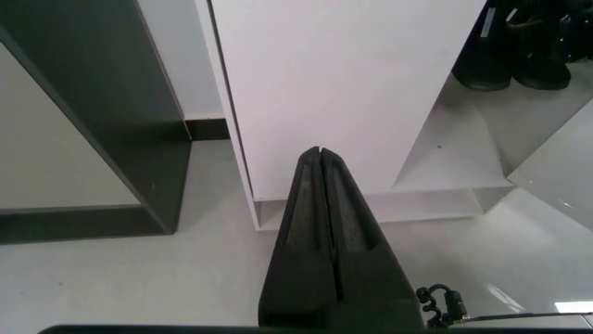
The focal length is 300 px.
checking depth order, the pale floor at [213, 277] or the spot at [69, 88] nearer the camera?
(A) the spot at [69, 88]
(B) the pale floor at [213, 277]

A

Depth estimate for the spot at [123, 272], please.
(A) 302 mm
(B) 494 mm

B

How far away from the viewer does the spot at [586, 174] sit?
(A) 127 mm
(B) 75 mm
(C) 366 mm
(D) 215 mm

C

